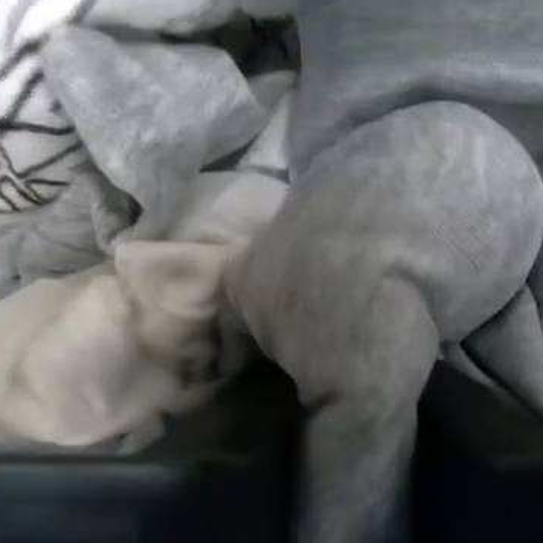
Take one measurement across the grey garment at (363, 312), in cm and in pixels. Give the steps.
Real span ≈ 3.8 cm
Edge pixels: (245, 249), (438, 353)
Span in pixels = √((438 - 245)² + (353 - 249)²) = 219 px
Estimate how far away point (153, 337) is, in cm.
9.5
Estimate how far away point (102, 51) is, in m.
0.104
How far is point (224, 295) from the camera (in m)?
0.094
